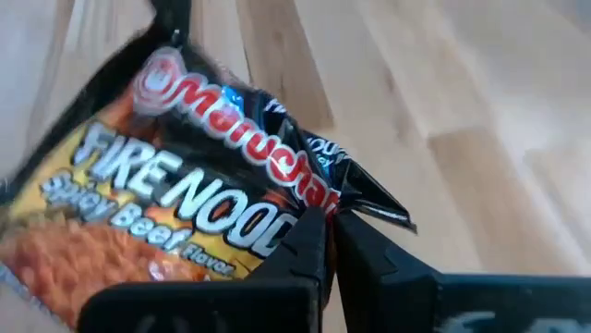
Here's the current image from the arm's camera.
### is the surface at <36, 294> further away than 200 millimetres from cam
nope

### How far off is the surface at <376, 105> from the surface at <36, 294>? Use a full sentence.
Going straight from the surface at <36, 294> to the surface at <376, 105> covers 169 millimetres.

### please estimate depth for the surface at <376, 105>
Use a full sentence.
From the viewpoint of this photo, the surface at <376, 105> is 173 millimetres away.

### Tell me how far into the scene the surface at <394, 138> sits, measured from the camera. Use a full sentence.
From the viewpoint of this photo, the surface at <394, 138> is 162 millimetres away.

